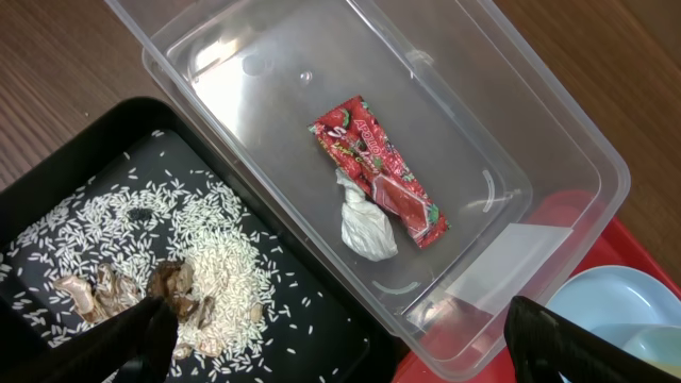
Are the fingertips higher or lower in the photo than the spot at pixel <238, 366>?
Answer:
higher
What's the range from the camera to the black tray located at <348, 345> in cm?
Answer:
27.7
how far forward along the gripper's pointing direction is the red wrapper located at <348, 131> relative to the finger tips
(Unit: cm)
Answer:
20.2
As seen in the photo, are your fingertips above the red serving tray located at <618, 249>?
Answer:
no
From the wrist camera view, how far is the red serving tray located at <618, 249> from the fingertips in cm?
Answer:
35.4
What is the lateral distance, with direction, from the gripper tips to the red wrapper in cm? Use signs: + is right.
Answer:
+0.6
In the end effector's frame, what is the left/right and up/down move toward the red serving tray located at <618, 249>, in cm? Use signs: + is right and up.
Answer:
+26.6, -12.1
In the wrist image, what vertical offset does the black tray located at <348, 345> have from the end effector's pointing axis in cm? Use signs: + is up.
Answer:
-16.0
